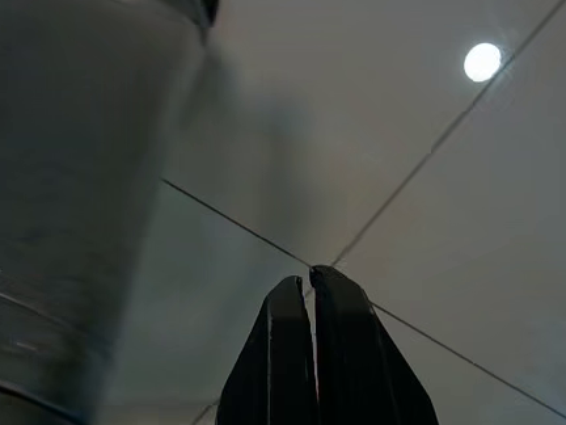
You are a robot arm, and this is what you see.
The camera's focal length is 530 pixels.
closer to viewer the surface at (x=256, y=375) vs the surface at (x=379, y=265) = the surface at (x=256, y=375)
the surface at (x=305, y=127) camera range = 63.4 centimetres
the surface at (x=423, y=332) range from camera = 77.7 centimetres
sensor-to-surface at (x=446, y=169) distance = 67.8 centimetres
